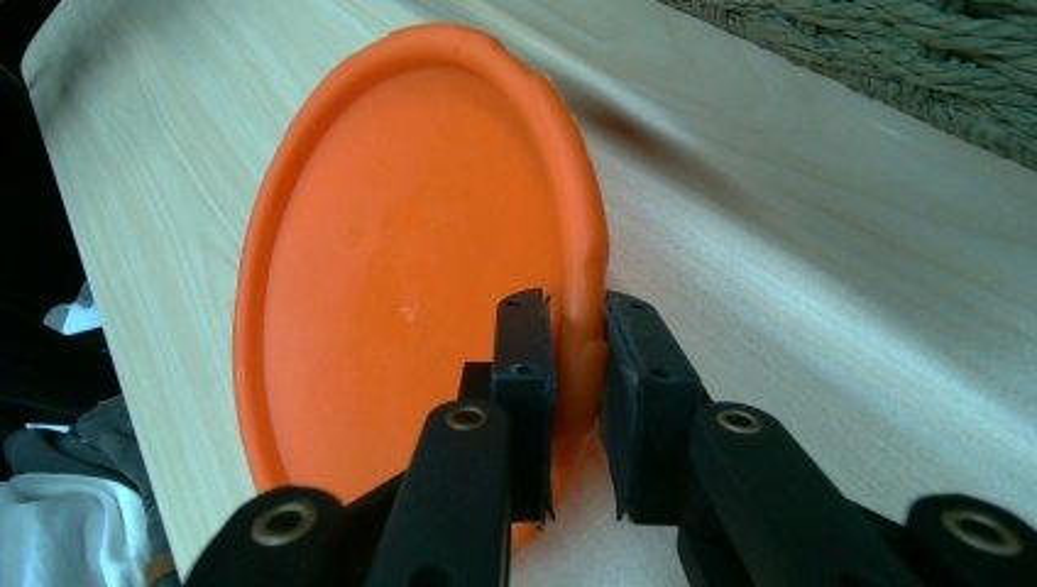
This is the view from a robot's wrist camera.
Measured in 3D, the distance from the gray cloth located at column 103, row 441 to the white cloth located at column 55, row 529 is 5.4 centimeters.
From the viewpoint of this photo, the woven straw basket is 9.9 centimeters away.
